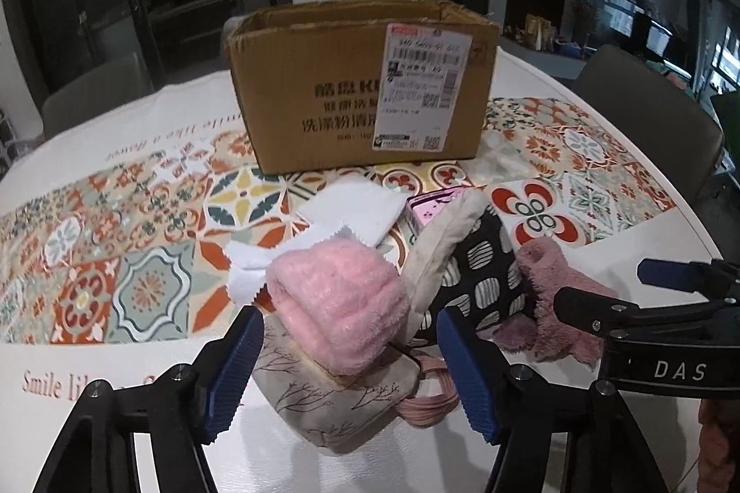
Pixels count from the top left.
Input: In the actual world, the white shipping label @ (425, 61) is how far from the small pink cartoon-printed box @ (419, 208)?
Output: 12.3 cm.
Input: I'm curious how wide the fluffy pink cloth @ (337, 296) is.
Output: 6.9 cm.
Input: Tell me which of the small pink cartoon-printed box @ (419, 208) and the fluffy pink cloth @ (337, 296) is more distant from the lens.
Output: The small pink cartoon-printed box.
